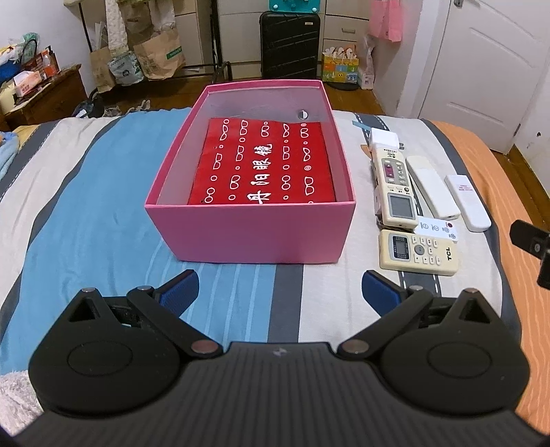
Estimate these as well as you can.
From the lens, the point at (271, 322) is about 0.270m away.
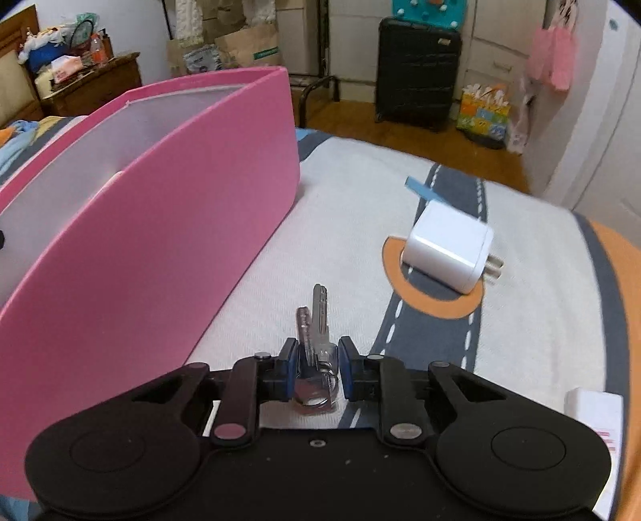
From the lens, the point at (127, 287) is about 0.109m away.
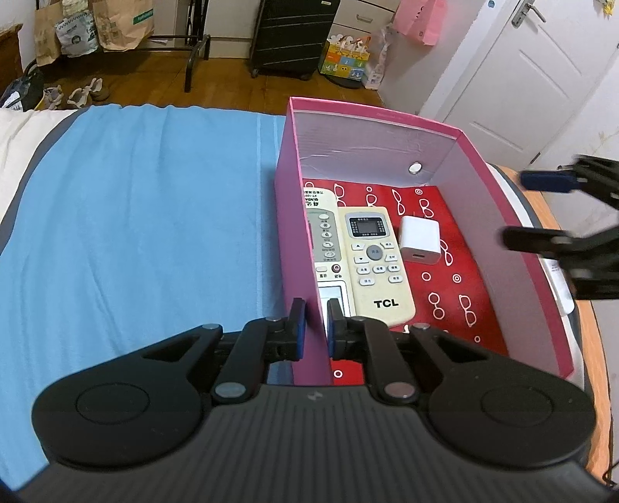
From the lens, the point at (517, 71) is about 0.937m away.
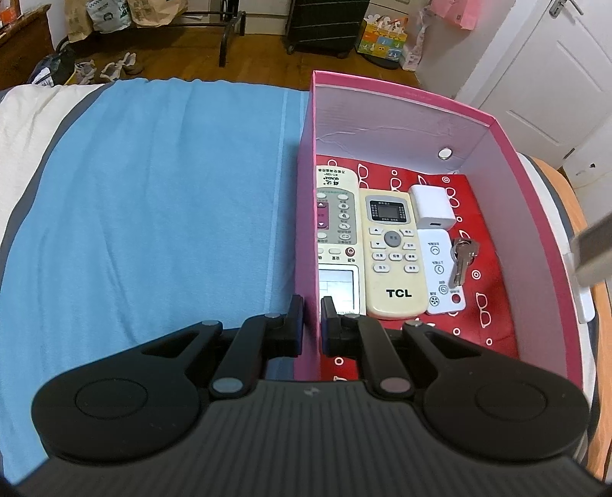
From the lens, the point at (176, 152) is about 0.289m away.
